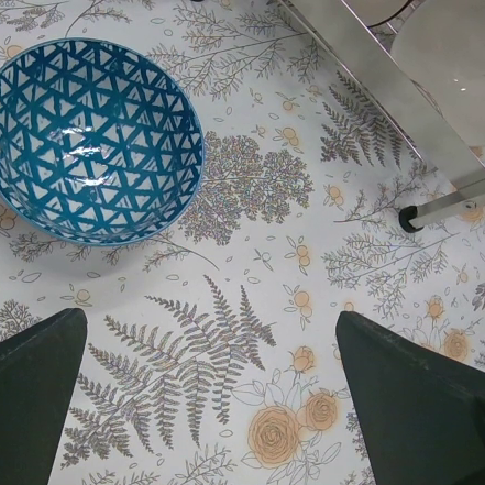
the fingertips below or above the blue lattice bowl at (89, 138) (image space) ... below
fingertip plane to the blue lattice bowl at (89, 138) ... 15.5 cm
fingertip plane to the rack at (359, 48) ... 23.3 cm
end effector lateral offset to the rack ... 10.3 cm right
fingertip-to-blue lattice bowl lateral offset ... 7.9 cm left
